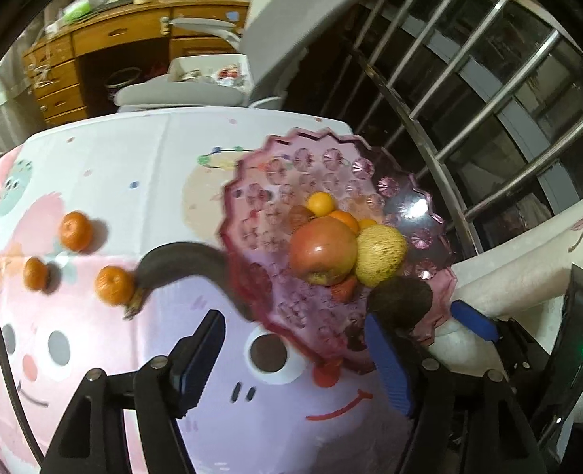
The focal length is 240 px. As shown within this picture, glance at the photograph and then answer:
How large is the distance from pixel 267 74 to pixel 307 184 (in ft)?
0.964

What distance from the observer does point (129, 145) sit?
0.917ft

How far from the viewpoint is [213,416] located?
0.179m

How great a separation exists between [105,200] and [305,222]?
25.1cm

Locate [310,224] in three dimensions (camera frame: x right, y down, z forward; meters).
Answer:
(0.018, -0.011, 0.231)

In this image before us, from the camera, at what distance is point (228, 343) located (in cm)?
21.7

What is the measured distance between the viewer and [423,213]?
0.958ft

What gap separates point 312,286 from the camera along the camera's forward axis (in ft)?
0.851

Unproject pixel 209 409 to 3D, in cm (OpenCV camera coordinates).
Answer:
(-8.0, 16.4, 18.2)

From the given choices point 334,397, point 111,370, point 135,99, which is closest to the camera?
point 111,370

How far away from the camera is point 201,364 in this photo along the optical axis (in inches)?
3.12

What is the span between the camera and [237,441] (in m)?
0.172

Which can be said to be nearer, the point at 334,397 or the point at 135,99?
the point at 334,397

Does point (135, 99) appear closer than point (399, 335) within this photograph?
No

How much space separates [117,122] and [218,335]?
39.5 cm

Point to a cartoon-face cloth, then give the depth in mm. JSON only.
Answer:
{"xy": [143, 190], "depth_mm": 259}

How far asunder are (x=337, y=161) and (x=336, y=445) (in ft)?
1.130

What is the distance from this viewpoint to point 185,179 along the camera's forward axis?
281 millimetres
